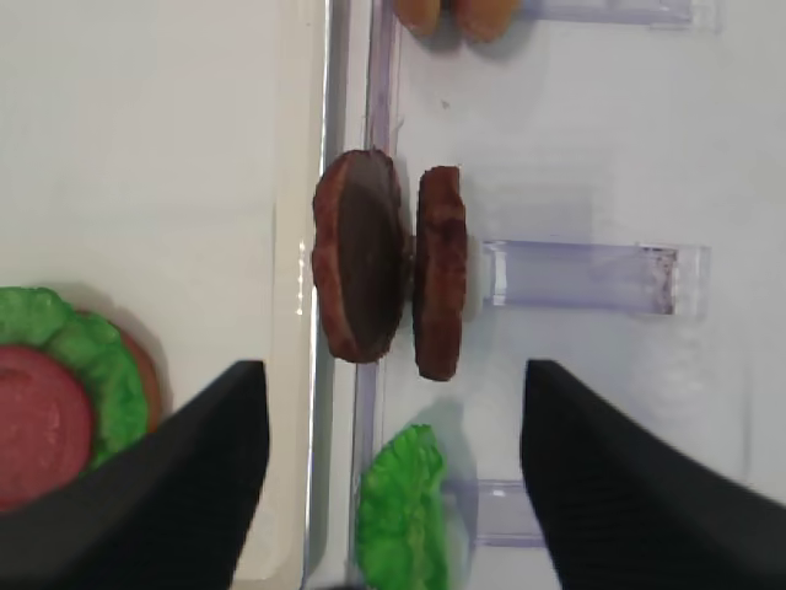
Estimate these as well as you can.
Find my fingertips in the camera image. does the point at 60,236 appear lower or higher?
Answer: higher
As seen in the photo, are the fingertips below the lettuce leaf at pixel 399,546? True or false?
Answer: false
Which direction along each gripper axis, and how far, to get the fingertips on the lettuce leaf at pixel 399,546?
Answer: 0.3 cm right; 17.0 cm down; 12.8 cm forward
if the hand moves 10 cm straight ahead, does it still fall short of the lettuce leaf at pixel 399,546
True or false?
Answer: true
